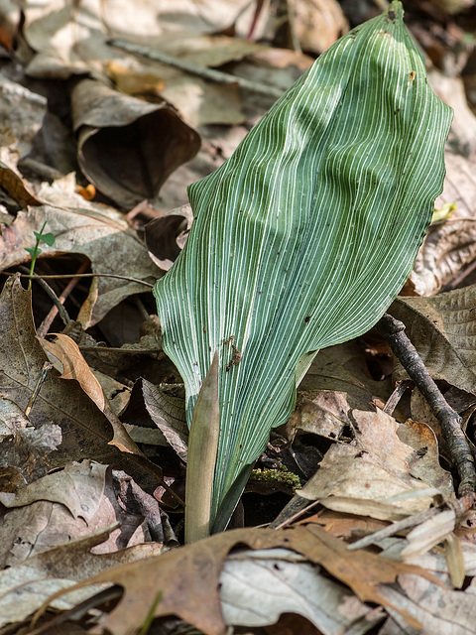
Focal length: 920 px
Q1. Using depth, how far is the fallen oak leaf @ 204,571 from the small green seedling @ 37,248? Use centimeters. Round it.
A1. 17

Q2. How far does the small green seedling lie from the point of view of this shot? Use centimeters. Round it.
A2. 38

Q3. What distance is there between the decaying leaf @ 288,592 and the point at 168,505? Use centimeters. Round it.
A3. 7

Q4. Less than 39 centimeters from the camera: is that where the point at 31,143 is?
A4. no

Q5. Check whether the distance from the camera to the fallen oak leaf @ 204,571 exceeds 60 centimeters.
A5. no

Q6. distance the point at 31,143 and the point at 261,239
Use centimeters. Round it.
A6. 20

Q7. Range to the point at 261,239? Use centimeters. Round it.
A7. 35

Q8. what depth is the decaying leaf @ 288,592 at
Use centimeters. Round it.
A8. 27

